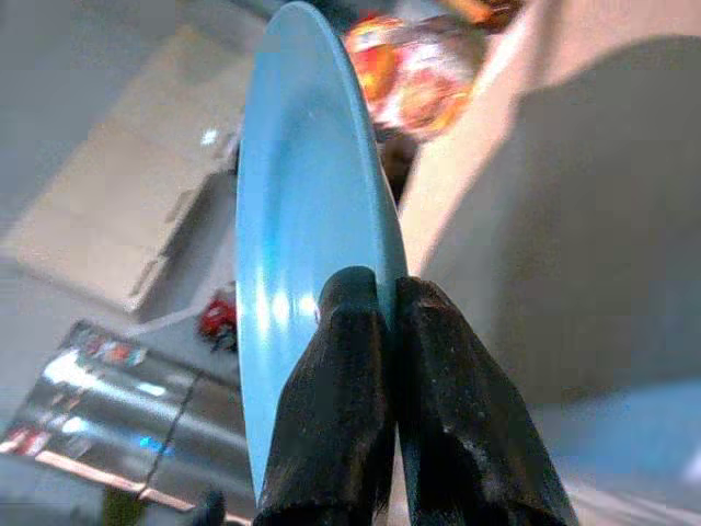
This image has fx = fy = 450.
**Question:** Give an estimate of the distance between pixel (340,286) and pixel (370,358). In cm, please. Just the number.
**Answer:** 2.3

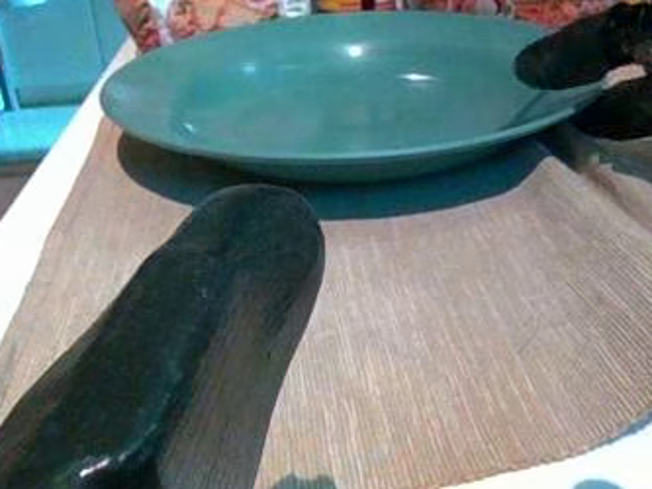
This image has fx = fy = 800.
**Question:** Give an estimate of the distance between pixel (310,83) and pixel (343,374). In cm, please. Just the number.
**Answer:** 26.2

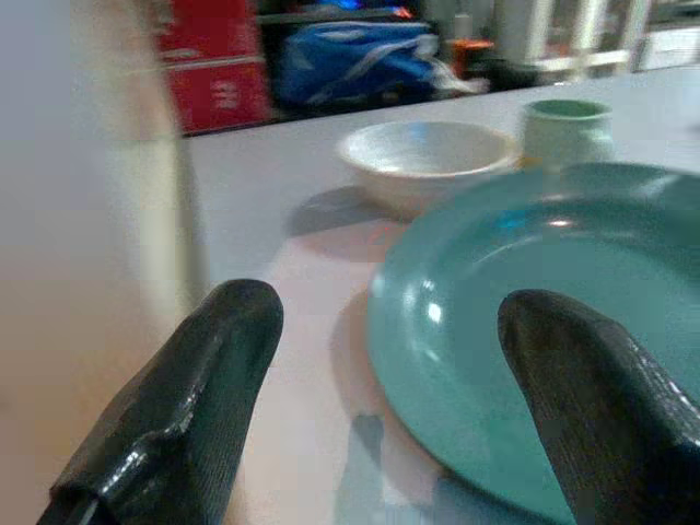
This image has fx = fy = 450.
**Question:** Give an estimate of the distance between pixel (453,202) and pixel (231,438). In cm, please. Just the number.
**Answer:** 26.8

